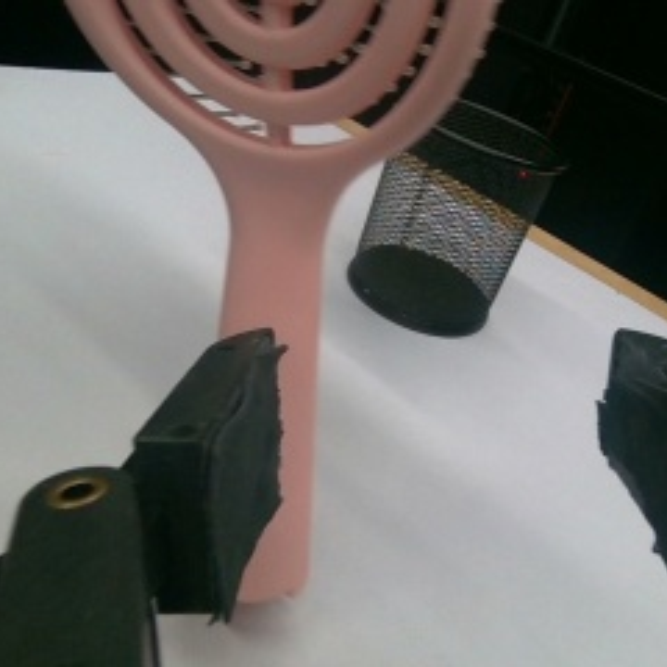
How long is the cup at pixel (451, 237) please (millimetres)? -> Around 130 mm
Hey, how wide's the cup at pixel (451, 237) (millimetres)? -> Around 76 mm
Which is farther out, the cup at pixel (451, 237) or the handle at pixel (273, 279)? -> The cup
